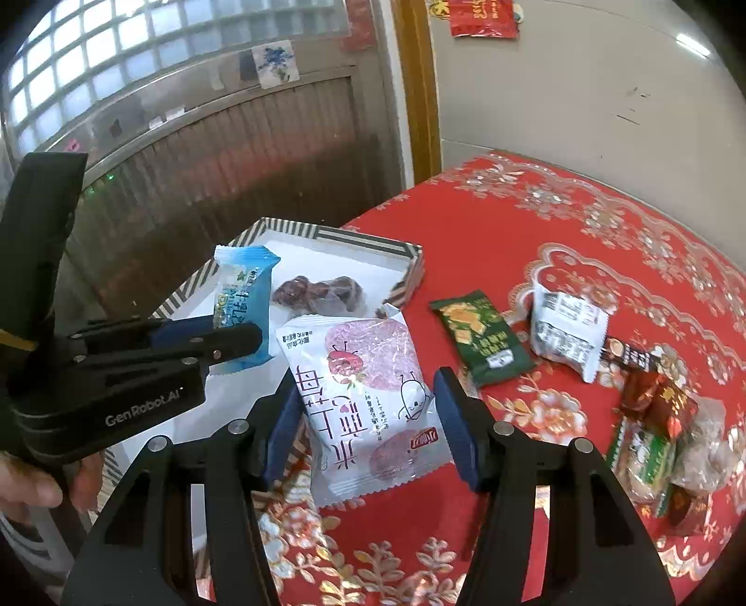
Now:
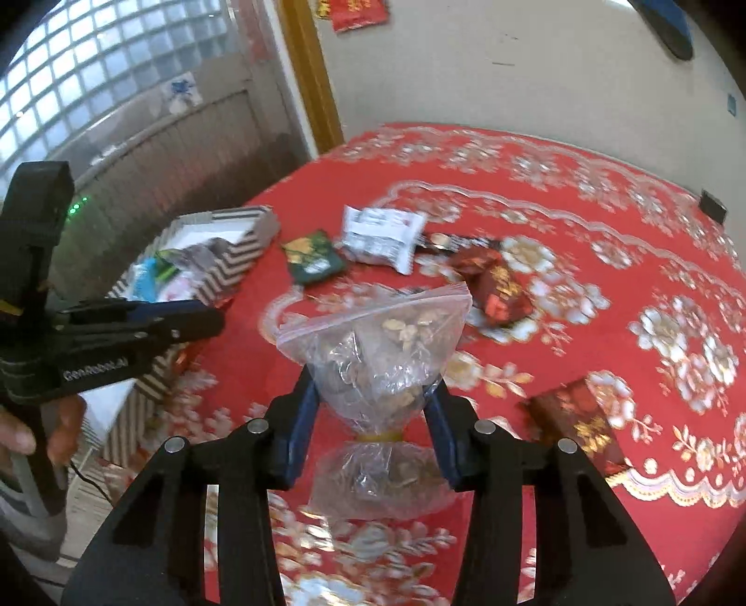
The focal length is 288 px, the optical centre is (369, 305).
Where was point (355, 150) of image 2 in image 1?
[476, 179]
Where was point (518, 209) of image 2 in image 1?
[659, 308]
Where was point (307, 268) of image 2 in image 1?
[489, 359]
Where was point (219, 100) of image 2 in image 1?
[319, 82]
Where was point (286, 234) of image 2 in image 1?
[430, 287]
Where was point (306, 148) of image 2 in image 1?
[400, 156]
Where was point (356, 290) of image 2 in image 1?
[545, 398]
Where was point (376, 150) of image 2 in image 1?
[502, 187]
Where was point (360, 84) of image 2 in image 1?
[471, 99]
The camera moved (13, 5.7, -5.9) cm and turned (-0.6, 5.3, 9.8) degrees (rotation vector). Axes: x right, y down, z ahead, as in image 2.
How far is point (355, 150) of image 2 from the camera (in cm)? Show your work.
Match in image 1: (476, 179)
Lens distortion: too large to triangulate
Depth ≈ 49.6 cm
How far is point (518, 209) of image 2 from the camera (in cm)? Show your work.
Match in image 1: (659, 308)
Lens distortion: too large to triangulate
Depth ≈ 28.4 cm
